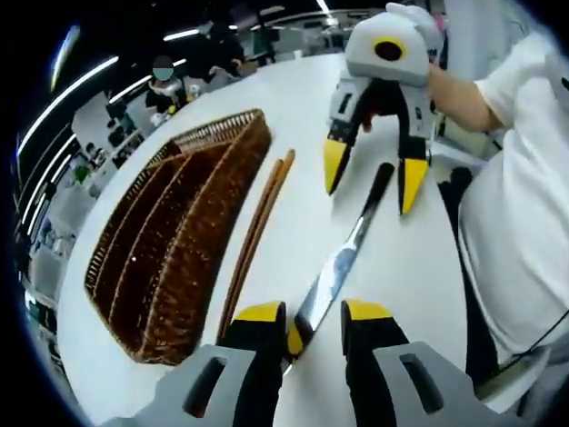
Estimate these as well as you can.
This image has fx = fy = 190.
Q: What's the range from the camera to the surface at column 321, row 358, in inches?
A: around 4.0 inches
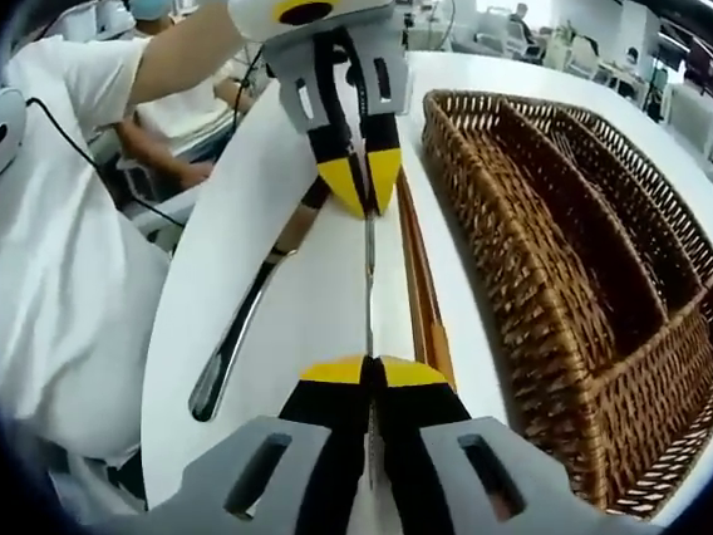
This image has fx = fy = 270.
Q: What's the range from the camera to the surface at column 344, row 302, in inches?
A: around 6.0 inches
